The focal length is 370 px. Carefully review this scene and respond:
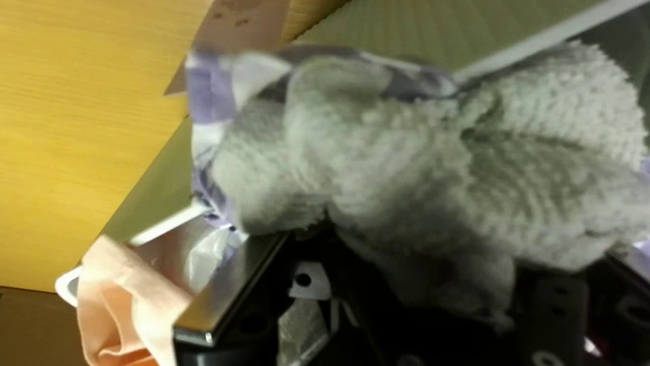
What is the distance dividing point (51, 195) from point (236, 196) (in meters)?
0.415

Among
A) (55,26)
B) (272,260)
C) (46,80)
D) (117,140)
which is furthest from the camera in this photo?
(117,140)

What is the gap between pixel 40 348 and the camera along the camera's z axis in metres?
0.528

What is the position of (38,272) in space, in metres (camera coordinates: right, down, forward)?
(-0.422, 0.131, 0.549)

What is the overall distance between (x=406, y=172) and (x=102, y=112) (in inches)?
12.77

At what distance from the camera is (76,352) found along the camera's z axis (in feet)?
1.727

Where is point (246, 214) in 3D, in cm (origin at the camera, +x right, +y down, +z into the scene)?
(-2.3, 0.9, 10.9)

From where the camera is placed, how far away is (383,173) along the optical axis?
8.7 centimetres

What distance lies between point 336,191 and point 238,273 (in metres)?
0.037

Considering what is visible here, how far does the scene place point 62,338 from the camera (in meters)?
0.540

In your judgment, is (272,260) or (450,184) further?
(272,260)

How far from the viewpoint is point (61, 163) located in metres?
0.376

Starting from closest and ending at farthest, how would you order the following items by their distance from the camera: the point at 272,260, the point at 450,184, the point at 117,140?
1. the point at 450,184
2. the point at 272,260
3. the point at 117,140

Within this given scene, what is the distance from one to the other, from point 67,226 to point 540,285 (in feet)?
1.695

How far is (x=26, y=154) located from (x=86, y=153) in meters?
0.068

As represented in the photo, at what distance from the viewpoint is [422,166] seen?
86 mm

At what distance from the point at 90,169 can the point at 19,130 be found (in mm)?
66

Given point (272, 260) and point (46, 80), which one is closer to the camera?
point (272, 260)

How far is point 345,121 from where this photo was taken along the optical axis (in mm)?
86

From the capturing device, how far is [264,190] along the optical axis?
103 millimetres

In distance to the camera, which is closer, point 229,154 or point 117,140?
point 229,154

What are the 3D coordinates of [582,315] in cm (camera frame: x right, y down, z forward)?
(5.9, 3.0, 8.5)

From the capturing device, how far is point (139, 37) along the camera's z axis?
0.271 metres
